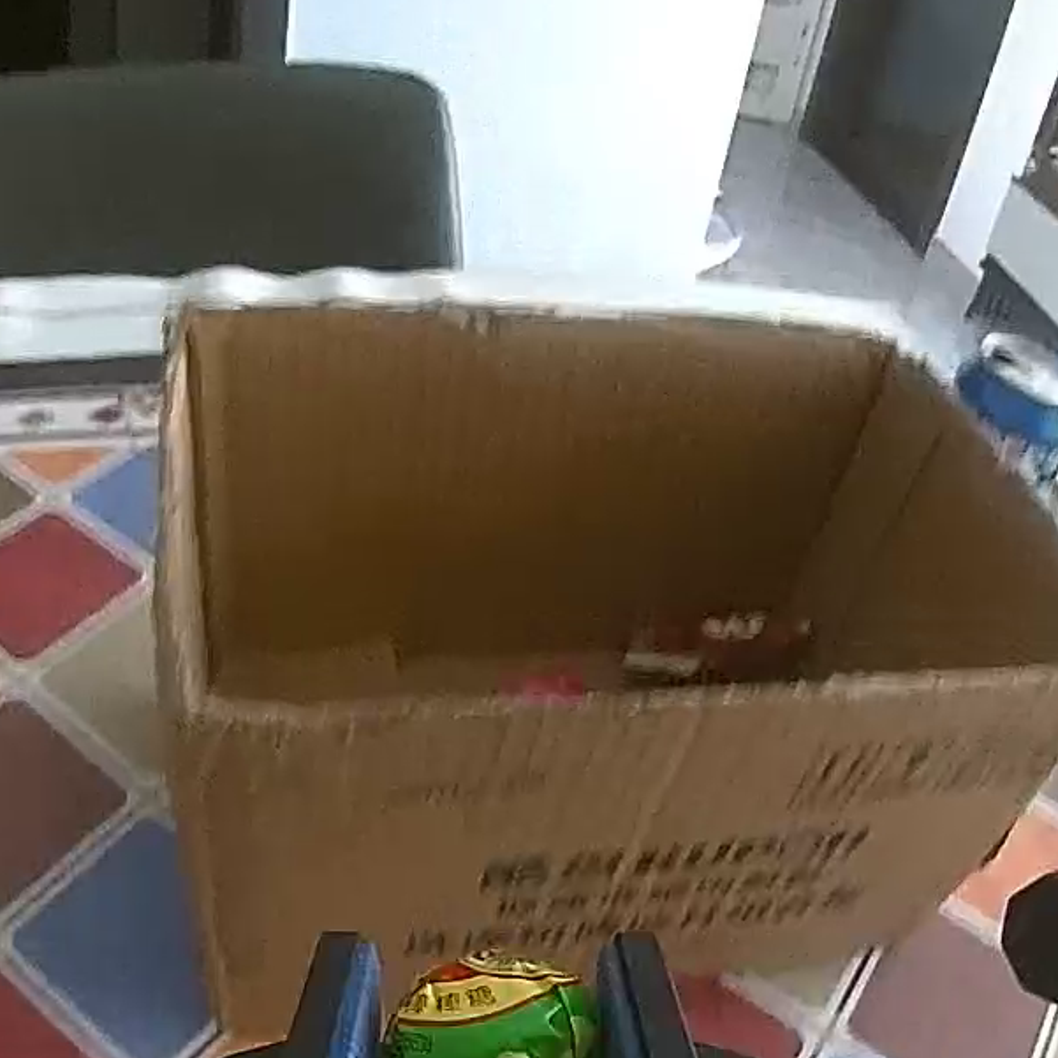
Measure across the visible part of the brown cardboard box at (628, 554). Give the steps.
Physical span ≈ 18.7 cm
Opposite edges: (602, 317), (673, 957)
Span in pixels = √((673 - 602)² + (957 - 317)²) = 644 px
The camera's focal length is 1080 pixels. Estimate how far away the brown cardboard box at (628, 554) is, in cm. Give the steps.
Distance from the camera = focal length × physical span / span in pixels = 1080 × 18.7 / 644 = 31.4 cm
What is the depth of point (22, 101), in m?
0.539
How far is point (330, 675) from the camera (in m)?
0.380
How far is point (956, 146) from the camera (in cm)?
243.5
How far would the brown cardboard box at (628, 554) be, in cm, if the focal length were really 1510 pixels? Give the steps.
Distance from the camera = focal length × physical span / span in pixels = 1510 × 18.7 / 644 = 43.8 cm
